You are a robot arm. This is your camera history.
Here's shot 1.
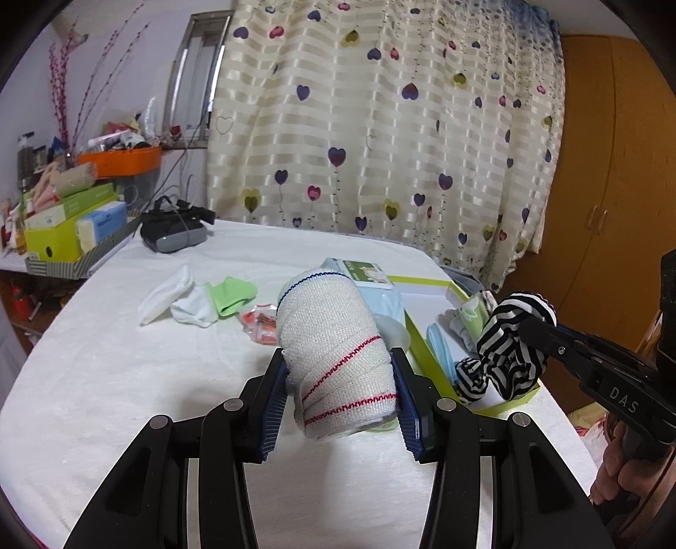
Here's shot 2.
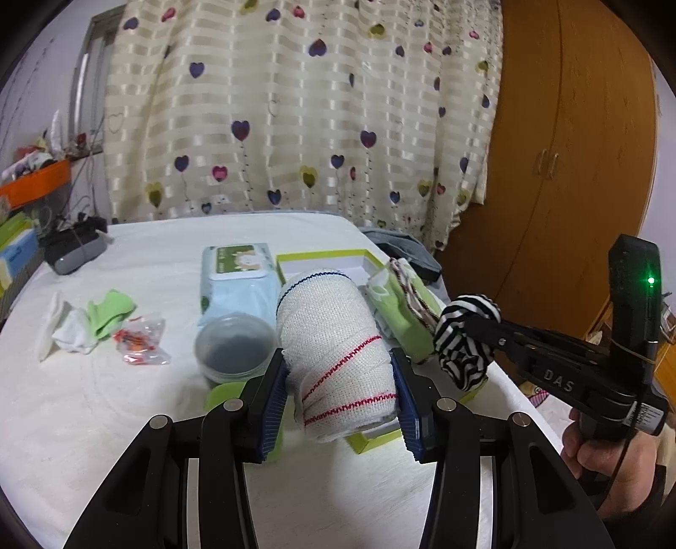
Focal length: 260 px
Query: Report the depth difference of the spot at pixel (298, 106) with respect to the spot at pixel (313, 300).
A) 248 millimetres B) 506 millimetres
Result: B
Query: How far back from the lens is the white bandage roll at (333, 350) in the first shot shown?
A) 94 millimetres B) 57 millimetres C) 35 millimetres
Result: A
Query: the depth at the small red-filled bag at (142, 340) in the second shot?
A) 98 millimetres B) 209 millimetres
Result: B
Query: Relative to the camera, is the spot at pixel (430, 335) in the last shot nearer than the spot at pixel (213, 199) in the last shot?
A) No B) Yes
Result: B
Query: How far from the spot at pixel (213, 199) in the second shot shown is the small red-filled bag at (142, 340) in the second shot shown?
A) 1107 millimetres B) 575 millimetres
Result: B
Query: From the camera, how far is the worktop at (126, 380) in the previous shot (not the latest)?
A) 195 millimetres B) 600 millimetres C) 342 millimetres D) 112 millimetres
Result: A
